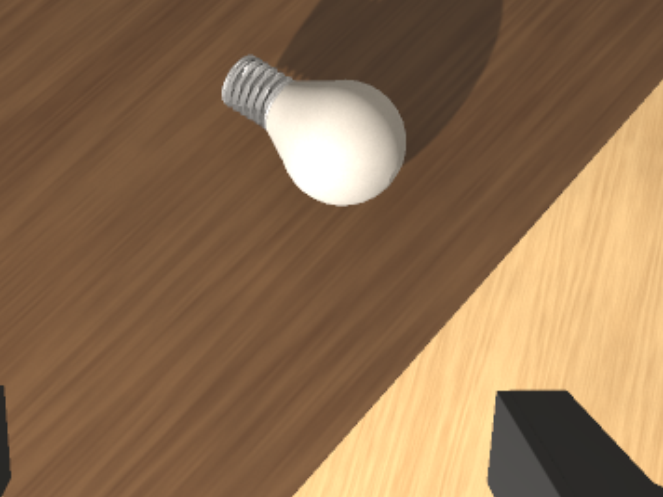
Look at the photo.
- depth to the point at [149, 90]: 404 millimetres
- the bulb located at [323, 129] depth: 333 millimetres
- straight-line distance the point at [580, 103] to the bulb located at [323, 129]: 137 millimetres
